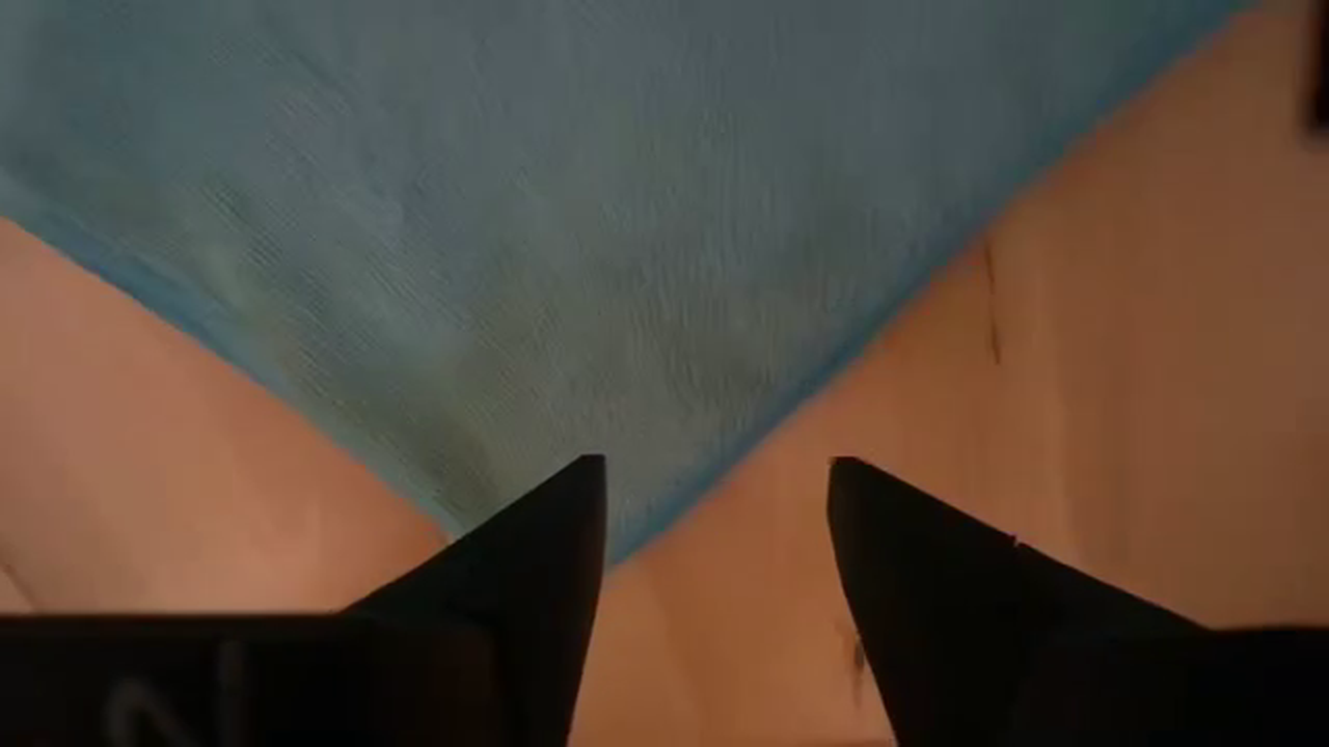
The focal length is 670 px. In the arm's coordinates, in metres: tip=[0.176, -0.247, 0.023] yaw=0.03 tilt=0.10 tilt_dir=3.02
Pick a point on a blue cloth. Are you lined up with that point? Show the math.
Blue cloth: pixel (543, 227)
Going straight down, the gripper lands at: (735, 427)
Offset right in the picture ≈ -0.037 m
Offset up in the picture ≈ 0.039 m
Picture right, in the arm's axes = (cos(yaw), sin(yaw)) = (cos(0.03), sin(0.03)) = (1.000, 0.030)
Picture up, in the arm's axes = (-sin(yaw), cos(yaw)) = (-0.030, 1.000)
Move = offset right * picture right + offset up * picture up = -0.037 * (1.000, 0.030) + 0.039 * (-0.030, 1.000) = (-0.038, 0.038) m
Target = tip + move = (0.176, -0.247) + (-0.038, 0.038) = (0.138, -0.209) m
Distance to move = sqrt((-0.038)^2 + 0.038^2) = 0.054 m
Lined up (within 0.02 m)? 0.054 >= 0.02, so no
